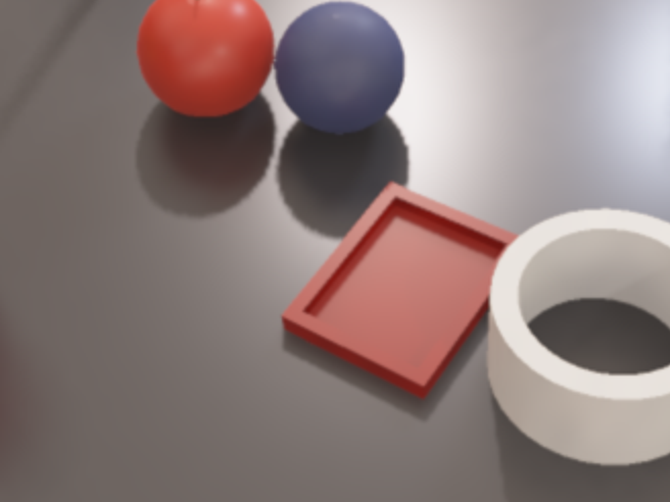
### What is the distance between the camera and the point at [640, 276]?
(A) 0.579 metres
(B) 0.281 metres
A

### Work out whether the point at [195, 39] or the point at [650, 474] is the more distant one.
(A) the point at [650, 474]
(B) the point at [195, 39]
B

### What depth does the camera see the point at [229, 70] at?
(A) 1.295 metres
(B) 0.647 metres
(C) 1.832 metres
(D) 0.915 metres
B

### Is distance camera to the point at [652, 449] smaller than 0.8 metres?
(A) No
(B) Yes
B

